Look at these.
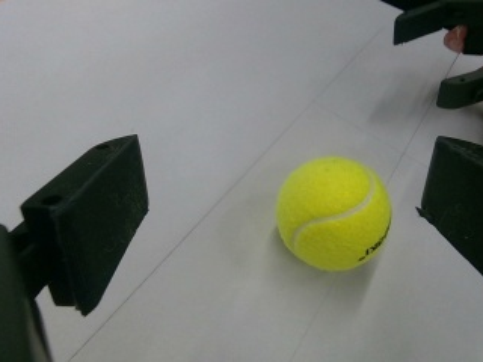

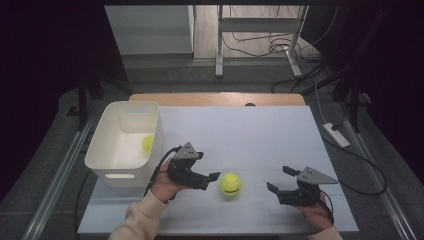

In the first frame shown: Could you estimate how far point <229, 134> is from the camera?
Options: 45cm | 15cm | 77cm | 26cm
26cm

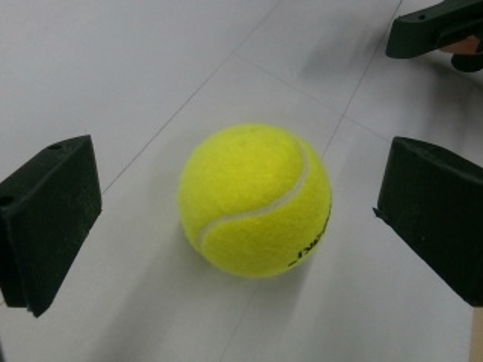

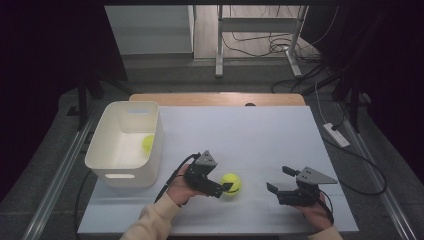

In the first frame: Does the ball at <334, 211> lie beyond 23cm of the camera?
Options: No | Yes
No

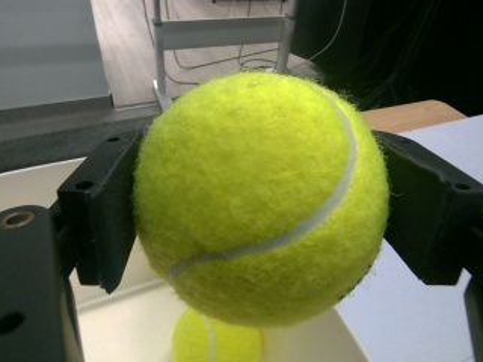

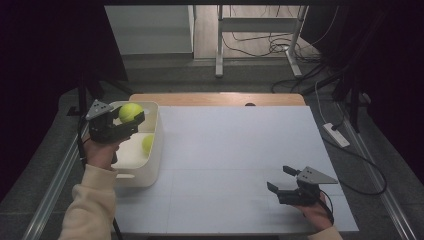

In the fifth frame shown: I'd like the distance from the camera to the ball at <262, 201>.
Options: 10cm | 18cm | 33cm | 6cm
6cm

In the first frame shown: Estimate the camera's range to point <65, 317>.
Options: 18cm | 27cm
18cm

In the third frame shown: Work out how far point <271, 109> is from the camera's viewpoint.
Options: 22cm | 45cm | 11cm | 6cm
22cm

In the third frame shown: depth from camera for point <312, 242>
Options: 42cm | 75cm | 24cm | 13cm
13cm

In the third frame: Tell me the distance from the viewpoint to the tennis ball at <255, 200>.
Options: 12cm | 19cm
12cm

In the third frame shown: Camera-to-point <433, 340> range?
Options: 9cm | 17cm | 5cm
17cm

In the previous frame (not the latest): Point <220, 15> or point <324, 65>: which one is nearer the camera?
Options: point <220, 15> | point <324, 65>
point <324, 65>

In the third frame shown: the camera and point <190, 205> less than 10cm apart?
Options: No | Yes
No

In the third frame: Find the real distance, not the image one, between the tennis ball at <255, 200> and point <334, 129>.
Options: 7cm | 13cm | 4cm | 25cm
13cm

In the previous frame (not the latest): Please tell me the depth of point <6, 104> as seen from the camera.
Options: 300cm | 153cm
153cm

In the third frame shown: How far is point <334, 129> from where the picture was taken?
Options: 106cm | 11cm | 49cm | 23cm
23cm

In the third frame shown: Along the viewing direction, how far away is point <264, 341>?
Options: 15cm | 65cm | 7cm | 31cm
15cm

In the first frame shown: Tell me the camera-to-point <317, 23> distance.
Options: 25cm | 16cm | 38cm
38cm

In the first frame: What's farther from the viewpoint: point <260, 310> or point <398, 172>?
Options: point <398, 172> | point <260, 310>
point <398, 172>

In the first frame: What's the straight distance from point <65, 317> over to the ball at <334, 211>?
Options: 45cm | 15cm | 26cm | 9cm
15cm

